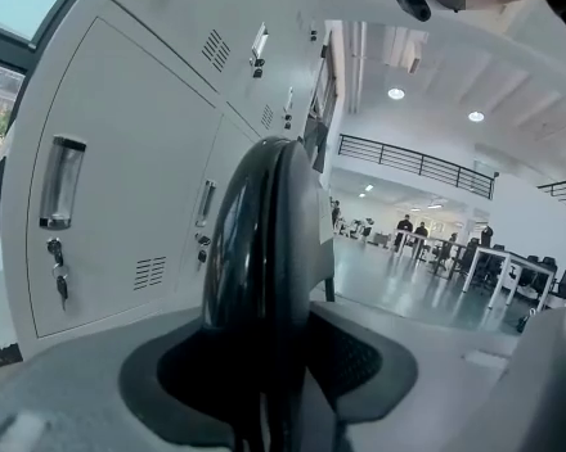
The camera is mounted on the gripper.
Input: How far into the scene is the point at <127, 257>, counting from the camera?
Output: 0.26 metres.
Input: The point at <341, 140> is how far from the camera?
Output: 6.78 metres.
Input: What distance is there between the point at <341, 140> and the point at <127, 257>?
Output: 7.69 metres.
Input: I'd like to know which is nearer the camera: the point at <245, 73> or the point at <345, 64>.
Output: The point at <245, 73>.
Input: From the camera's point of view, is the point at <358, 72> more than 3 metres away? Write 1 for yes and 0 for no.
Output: 1
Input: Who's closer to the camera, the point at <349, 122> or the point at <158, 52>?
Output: The point at <158, 52>.
